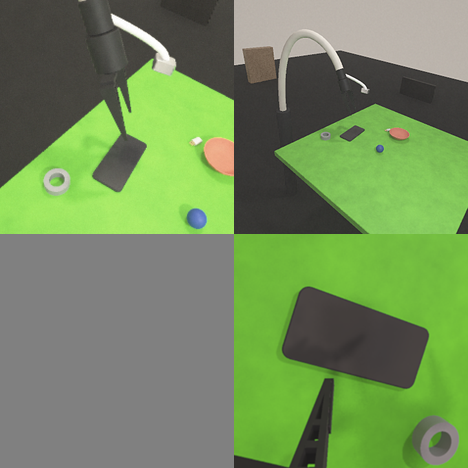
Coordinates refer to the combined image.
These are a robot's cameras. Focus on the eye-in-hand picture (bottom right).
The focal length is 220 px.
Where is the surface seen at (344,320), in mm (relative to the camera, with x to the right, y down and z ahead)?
(-7, -32, 221)

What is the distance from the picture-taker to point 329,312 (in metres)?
0.216

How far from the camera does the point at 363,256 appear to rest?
8.81 inches

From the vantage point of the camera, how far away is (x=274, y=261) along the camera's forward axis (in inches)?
7.99

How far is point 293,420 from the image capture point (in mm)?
233

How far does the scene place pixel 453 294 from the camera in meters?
0.259

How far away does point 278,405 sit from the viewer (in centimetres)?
22.7

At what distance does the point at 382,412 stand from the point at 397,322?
0.108 meters

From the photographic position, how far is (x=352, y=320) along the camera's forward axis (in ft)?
0.734

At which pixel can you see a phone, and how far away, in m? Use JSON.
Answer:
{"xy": [353, 339], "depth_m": 0.227}

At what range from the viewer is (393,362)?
244mm

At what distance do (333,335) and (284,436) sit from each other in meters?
0.119

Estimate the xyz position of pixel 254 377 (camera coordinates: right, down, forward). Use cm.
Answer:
(-9.6, 2.6, 21.6)
